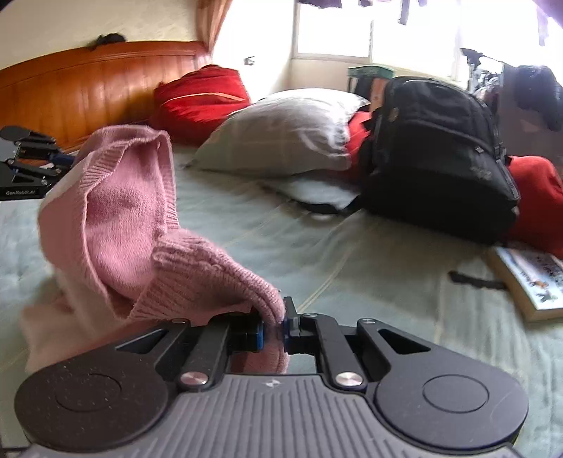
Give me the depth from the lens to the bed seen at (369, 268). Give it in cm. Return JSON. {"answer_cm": 35.3}
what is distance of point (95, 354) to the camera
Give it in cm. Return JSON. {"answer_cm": 5.8}
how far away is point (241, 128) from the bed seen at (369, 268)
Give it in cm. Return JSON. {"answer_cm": 51.6}
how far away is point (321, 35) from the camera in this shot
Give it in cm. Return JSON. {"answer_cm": 193.5}
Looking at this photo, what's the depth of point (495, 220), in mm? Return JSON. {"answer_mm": 340}
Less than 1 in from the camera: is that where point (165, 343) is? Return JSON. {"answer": false}
